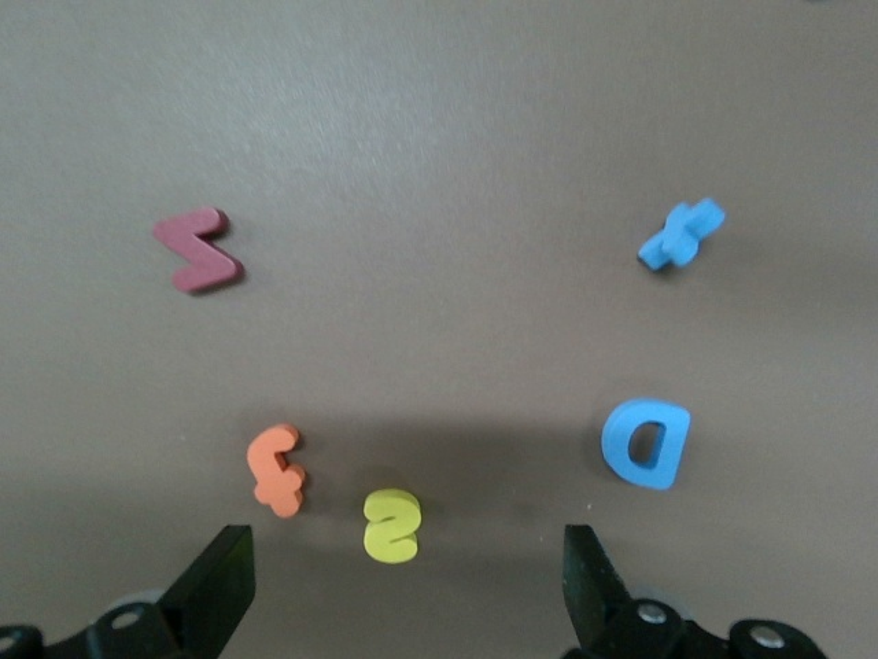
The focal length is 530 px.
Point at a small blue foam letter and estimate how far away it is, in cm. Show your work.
Position in the image: (656, 474)
Edge pixels: (632, 482), (653, 399)
Apparent size = √((653 − 632)² + (482 − 399)²) = 86 px
Physical size ≈ 3.1 cm
Distance from the camera = focal length × physical size / apparent size = 530 × 3.1 / 86 = 19.1 cm
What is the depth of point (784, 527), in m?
0.208
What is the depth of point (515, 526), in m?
0.201
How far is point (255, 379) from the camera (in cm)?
18.8
